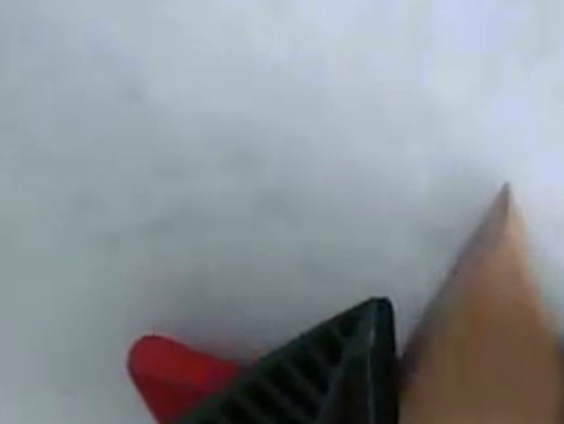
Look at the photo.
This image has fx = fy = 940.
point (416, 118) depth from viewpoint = 10.9 cm
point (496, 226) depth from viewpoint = 11.0 cm
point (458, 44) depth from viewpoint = 10.4 cm
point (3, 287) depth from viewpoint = 13.0 cm
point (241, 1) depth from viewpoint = 10.7 cm
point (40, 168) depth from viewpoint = 12.2 cm
